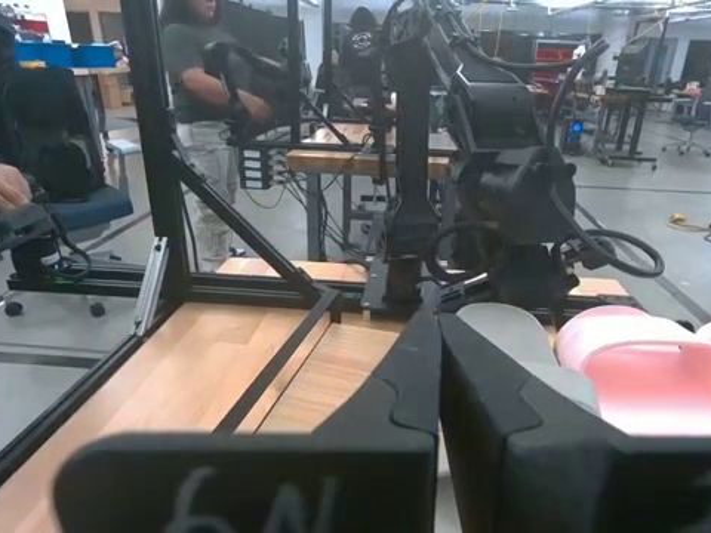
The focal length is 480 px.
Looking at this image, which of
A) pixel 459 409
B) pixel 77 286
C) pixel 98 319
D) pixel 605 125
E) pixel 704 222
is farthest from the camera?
pixel 605 125

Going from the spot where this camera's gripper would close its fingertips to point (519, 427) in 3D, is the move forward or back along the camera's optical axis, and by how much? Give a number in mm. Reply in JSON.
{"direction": "back", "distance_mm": 49}

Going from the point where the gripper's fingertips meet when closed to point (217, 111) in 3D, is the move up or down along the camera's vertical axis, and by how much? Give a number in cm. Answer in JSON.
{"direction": "up", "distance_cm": 62.5}

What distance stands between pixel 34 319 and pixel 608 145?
5.481 meters

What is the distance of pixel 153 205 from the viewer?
73.2 cm

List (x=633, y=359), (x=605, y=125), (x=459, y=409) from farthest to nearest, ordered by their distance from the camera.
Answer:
(x=605, y=125) > (x=633, y=359) > (x=459, y=409)

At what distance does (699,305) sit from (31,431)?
114.94 inches

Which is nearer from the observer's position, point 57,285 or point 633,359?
point 633,359

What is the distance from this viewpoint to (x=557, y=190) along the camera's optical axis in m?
0.382

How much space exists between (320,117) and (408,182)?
1549mm

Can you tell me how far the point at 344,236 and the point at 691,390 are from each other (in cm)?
226.1

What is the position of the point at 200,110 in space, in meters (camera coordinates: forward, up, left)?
(1.922, 0.609, 0.598)

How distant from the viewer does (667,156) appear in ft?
17.322

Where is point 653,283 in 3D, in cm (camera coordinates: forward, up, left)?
(270.6, -10.0, -175.7)

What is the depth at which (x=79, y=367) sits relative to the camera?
6.778ft

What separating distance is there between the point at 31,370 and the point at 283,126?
143.1 centimetres

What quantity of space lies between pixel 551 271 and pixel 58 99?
2.763 m

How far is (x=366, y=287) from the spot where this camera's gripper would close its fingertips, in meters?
0.676

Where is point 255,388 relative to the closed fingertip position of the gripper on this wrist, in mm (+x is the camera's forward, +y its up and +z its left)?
(196, -58, 80)

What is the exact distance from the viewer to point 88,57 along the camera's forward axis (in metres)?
3.915

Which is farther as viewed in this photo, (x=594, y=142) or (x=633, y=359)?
(x=594, y=142)

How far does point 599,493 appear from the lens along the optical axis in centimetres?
3.9

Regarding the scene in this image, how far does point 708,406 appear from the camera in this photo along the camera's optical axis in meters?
0.288

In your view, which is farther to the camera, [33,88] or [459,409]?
[33,88]

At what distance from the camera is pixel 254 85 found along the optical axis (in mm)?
1978

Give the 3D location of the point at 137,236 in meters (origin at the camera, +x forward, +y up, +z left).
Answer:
(3.202, 0.196, 1.392)

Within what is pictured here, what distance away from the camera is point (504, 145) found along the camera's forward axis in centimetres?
42.3
